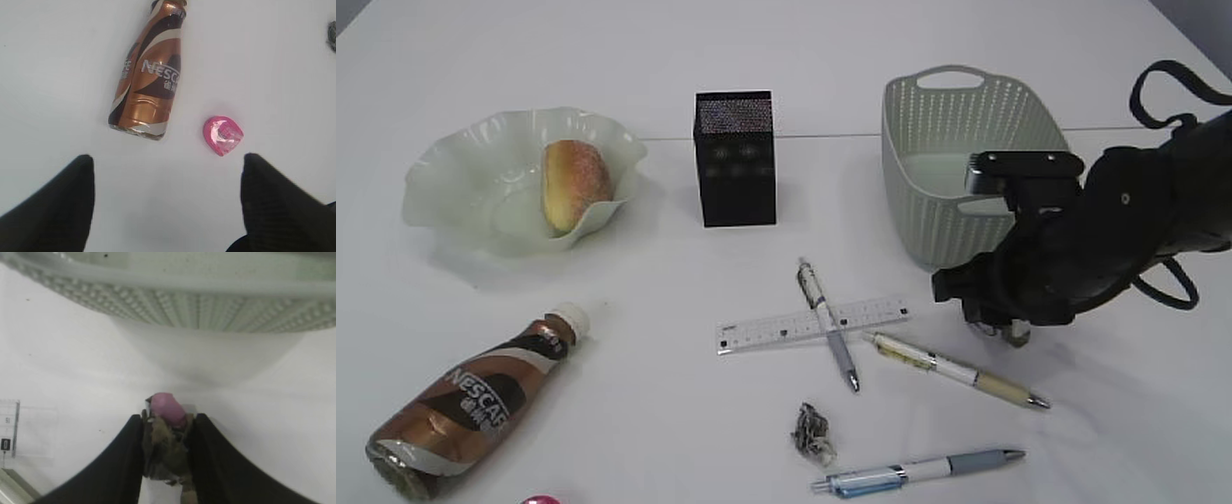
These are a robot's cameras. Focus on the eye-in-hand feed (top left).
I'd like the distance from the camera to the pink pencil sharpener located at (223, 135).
approx. 13.4 in

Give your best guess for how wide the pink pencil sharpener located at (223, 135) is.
approx. 1.5 in

